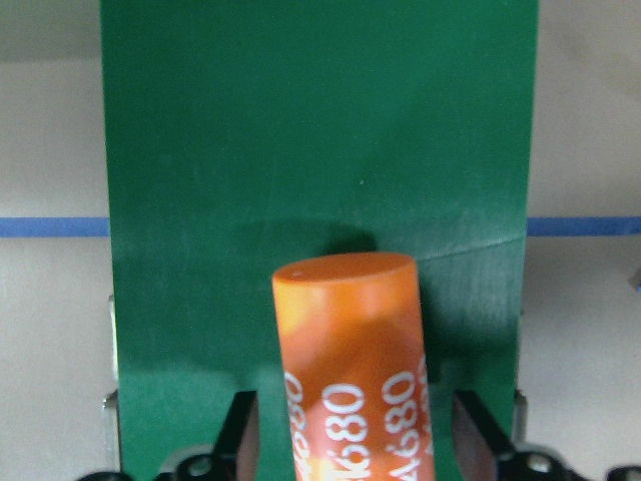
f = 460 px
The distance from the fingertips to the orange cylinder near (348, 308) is 5.1 centimeters.
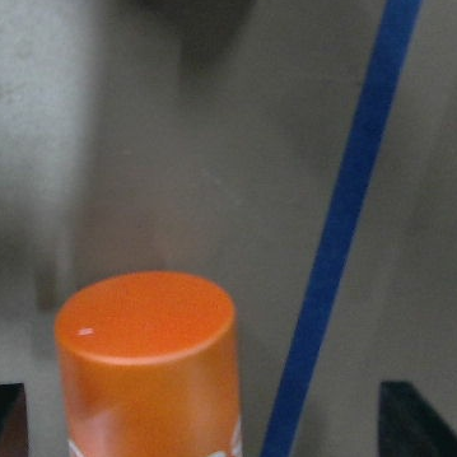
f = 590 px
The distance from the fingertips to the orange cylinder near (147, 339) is 3.3 centimeters.
